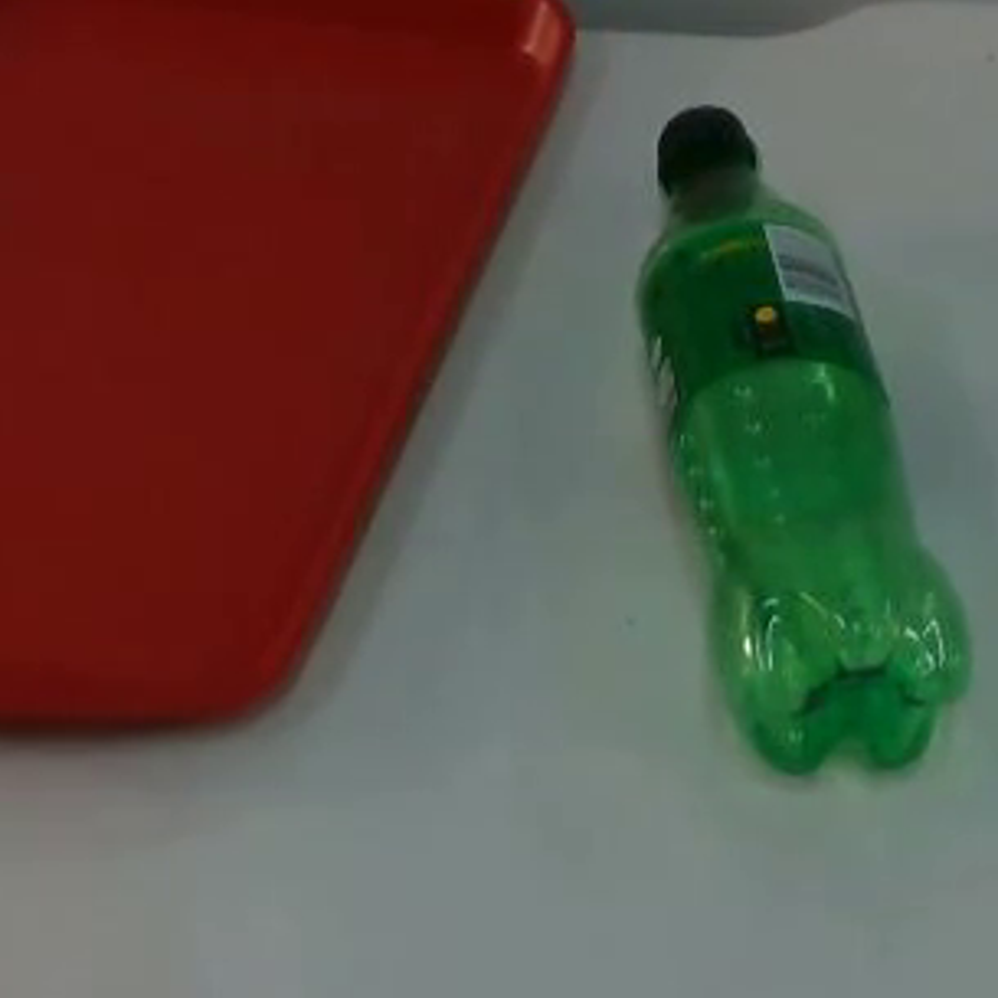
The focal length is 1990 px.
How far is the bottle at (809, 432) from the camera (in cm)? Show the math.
True span ≈ 5.6 cm
Edges: (679, 477), (887, 406)
Span in the image = √((887 − 679)² + (477 − 406)²) = 220 px
Depth = focal length × true span ÷ span in the image = 1990 × 5.6 ÷ 220 = 50.7 cm
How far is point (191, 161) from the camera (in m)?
0.663
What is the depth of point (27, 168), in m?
0.663
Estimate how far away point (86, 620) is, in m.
0.532
